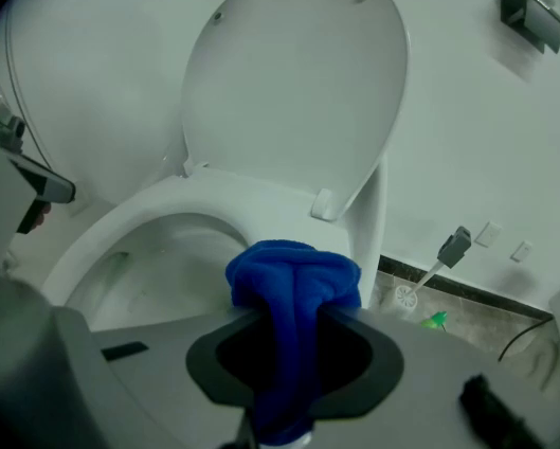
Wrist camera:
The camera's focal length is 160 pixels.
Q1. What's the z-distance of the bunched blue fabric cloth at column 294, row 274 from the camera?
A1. Approximately 9.9 centimeters.

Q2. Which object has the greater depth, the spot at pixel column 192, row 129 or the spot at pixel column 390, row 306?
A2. The spot at pixel column 390, row 306, I'd say.

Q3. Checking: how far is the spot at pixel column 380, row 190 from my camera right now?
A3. Its depth is about 15.7 centimeters.

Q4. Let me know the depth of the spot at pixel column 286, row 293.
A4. 9.0 centimeters from the camera.

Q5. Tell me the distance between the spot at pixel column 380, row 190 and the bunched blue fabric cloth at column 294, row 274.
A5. Somewhere around 13.8 centimeters.

